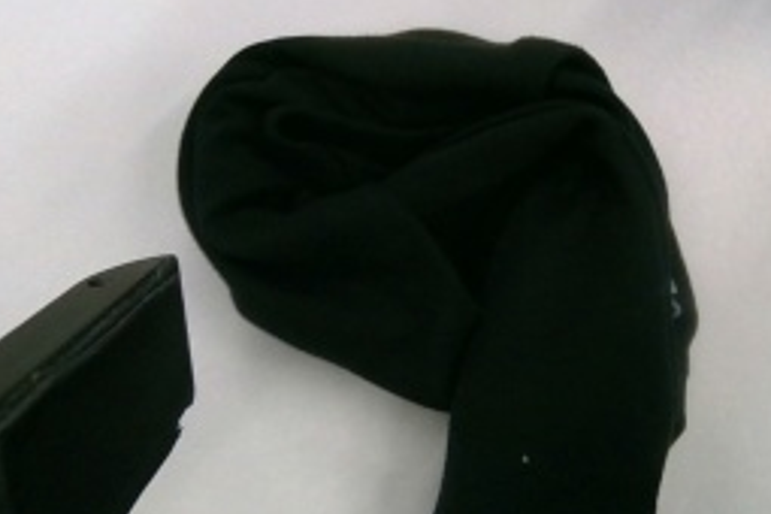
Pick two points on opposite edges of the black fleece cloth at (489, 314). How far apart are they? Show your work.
Real size ≈ 17.1 cm
Edges: (246, 314), (693, 314)
Size in the image = 693 - 246 = 447 px
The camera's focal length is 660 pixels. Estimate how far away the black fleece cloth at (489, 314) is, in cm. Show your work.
Distance = focal length * real size / size in the image = 660 * 17.1 / 447 = 25.2 cm
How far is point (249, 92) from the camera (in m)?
0.239
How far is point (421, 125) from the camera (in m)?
0.249
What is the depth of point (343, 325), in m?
0.231
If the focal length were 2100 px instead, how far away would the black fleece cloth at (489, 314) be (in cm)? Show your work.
Distance = focal length * real size / size in the image = 2100 * 17.1 / 447 = 80.3 cm
